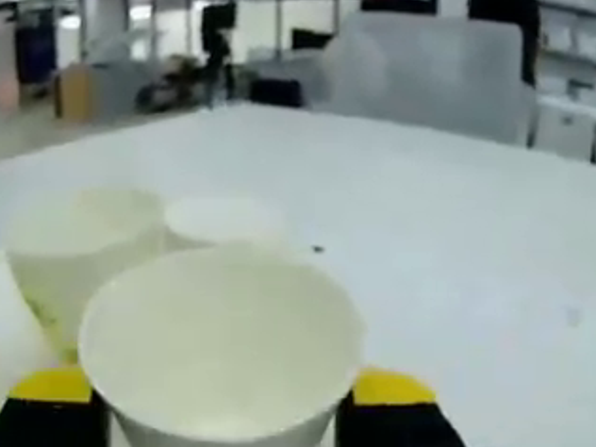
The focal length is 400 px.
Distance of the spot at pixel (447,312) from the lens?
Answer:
24.1 centimetres
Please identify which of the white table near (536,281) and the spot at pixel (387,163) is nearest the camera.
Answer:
The white table near (536,281)
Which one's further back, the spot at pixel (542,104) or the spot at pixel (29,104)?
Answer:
The spot at pixel (29,104)
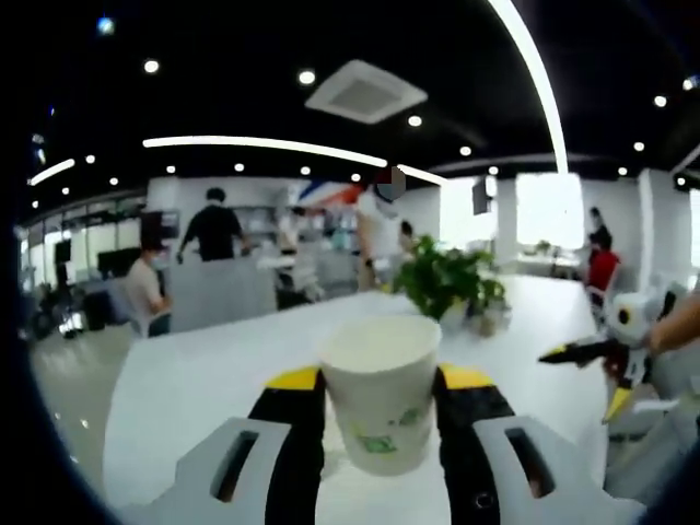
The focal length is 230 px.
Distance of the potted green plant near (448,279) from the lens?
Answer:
66.3 centimetres
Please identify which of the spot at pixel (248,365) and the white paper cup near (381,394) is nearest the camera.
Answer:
The white paper cup near (381,394)
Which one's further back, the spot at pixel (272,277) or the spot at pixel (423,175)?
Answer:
The spot at pixel (423,175)
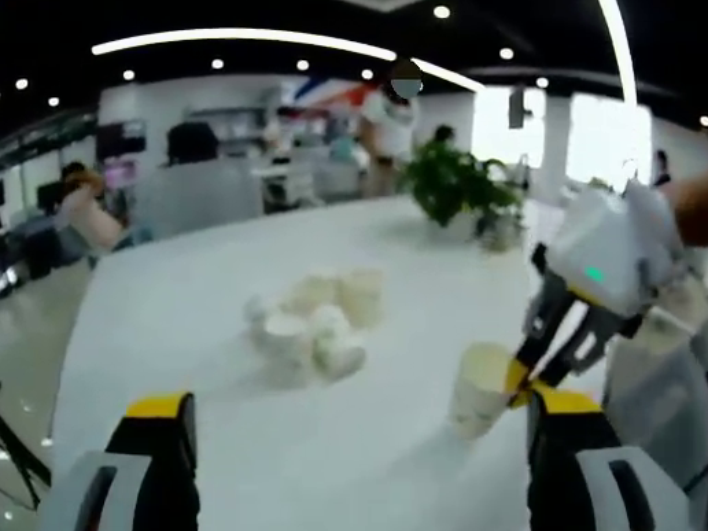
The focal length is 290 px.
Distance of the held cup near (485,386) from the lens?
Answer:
21.4 centimetres
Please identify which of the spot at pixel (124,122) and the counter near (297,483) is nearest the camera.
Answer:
The counter near (297,483)
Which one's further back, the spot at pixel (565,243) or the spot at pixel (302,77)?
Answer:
The spot at pixel (302,77)
